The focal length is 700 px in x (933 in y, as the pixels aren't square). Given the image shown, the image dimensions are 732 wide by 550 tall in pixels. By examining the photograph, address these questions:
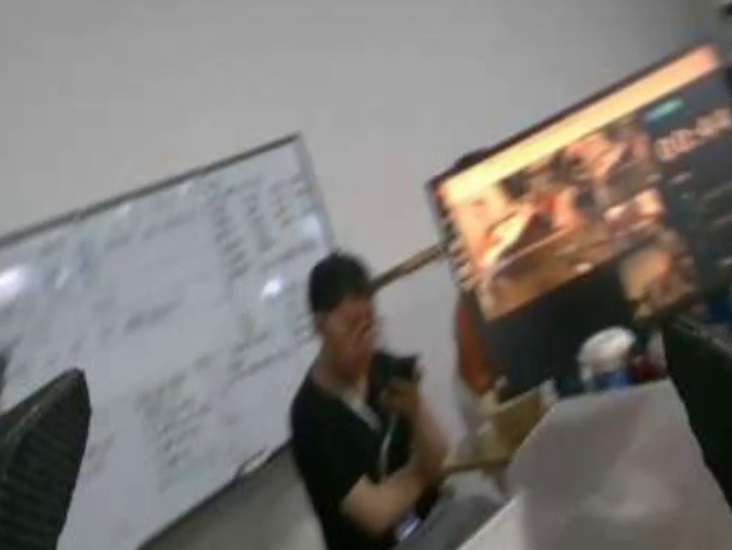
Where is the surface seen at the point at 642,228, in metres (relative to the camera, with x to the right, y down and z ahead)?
(0.505, -0.062, 1.300)

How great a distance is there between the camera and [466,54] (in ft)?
12.00

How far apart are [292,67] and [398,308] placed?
894 millimetres

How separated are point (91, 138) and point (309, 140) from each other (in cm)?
92.0

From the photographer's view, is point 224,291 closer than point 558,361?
No

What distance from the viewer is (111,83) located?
2456mm

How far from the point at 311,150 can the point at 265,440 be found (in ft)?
3.22

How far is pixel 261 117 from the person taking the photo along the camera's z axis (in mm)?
2809

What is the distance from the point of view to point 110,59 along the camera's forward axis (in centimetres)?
247.5

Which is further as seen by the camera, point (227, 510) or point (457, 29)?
point (457, 29)

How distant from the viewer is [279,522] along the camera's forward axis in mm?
2604

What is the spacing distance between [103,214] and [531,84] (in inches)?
100.33

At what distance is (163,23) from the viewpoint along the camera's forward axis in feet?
8.64

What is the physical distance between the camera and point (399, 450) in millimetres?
1899

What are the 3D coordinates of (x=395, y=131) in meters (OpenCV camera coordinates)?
(0.133, -0.496, 3.241)

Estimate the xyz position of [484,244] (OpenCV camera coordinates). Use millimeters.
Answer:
(219, -41, 1301)

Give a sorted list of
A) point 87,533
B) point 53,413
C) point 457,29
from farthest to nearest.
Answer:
point 457,29, point 87,533, point 53,413

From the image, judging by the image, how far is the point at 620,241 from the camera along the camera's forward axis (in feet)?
4.26

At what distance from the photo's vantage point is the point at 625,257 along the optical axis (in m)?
1.29

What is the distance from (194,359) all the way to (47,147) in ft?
2.40

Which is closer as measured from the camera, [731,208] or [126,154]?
[731,208]

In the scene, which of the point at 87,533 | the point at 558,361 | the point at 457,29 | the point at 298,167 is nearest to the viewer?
the point at 558,361

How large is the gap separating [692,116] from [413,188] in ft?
6.36
